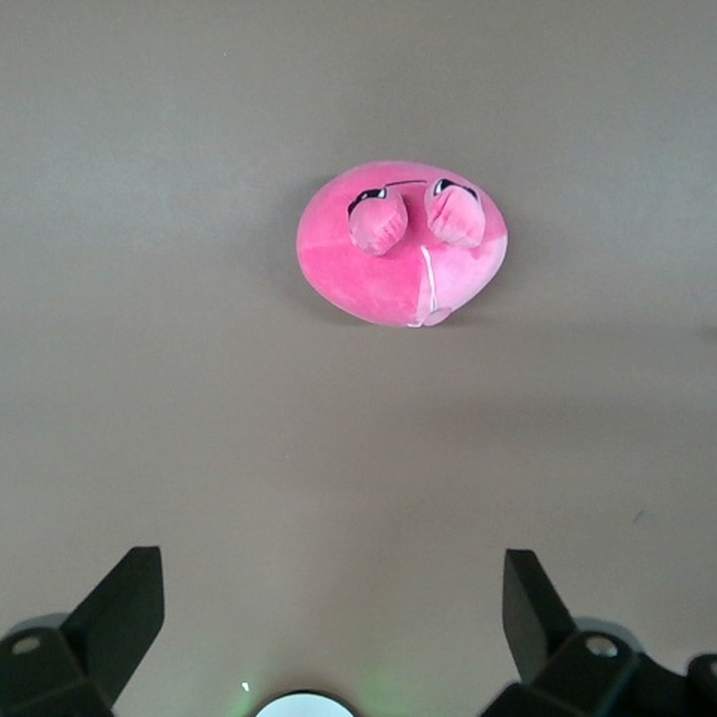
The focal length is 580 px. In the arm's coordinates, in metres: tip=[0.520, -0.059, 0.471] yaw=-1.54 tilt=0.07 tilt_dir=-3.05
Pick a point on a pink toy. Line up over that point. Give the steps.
Pink toy: pixel (402, 244)
Going straight down, the gripper lands at: (357, 354)
Offset right in the image ≈ 0.041 m
Offset up in the image ≈ 0.110 m
Image right, in the arm's axes = (cos(yaw), sin(yaw)) = (cos(-1.54), sin(-1.54)) = (0.031, -1.000)
Image up, in the arm's axes = (-sin(yaw), cos(yaw)) = (1.000, 0.031)
Move = offset right × image right + offset up × image up = 0.041 × (0.031, -1.000) + 0.110 × (1.000, 0.031) = (0.111, -0.038) m
New position = tip + move = (0.520, -0.059) + (0.111, -0.038) = (0.631, -0.097) m
Length of the move = √(0.111² + (-0.038)²) = 0.117 m
Lined up before the move (within 0.02 m)? 0.117 ≥ 0.02, so no
